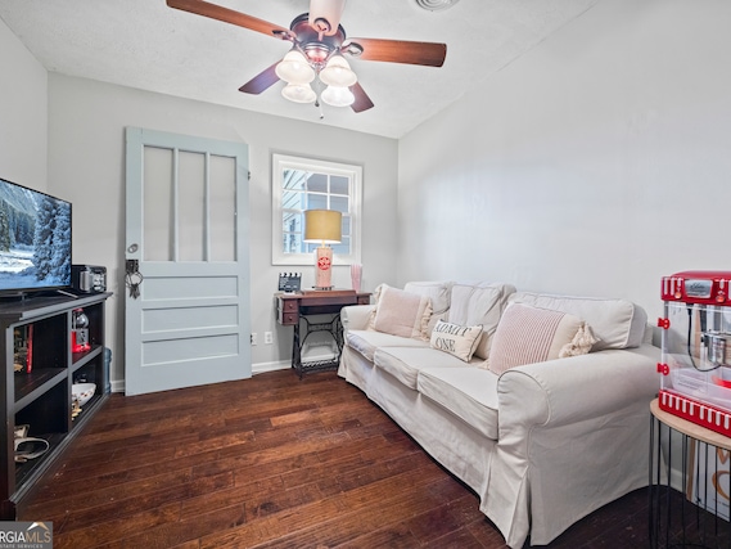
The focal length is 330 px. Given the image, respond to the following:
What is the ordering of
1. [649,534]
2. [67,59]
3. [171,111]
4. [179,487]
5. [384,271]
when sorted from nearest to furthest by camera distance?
1. [649,534]
2. [179,487]
3. [67,59]
4. [171,111]
5. [384,271]

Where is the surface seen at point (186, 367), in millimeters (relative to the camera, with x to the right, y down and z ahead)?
(-1521, 797, 2941)

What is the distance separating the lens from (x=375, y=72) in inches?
99.9

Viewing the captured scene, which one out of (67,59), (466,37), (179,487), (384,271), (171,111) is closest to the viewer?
(179,487)

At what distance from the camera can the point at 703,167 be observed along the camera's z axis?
56.3 inches

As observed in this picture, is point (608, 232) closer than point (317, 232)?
Yes

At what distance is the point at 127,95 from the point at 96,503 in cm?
294

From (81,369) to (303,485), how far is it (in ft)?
6.74

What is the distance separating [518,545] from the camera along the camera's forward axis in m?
1.19

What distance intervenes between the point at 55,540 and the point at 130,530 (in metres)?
0.24

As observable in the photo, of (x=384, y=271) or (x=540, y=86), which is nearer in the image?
(x=540, y=86)

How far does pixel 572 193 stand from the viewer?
1996mm

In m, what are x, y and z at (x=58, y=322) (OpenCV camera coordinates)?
(-1.70, 0.27, 1.94)

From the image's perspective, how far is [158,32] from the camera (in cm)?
219

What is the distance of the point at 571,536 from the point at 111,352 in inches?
129

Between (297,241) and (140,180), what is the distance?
140 cm

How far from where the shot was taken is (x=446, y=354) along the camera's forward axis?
2.15 metres

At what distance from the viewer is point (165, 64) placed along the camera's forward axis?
2.54m

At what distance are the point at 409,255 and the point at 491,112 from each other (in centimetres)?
164

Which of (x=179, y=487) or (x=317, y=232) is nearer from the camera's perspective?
(x=179, y=487)

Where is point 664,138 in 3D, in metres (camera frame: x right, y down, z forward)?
(1.48, -0.67, 1.56)

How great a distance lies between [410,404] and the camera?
6.50ft

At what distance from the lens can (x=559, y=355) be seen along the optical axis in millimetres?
1510
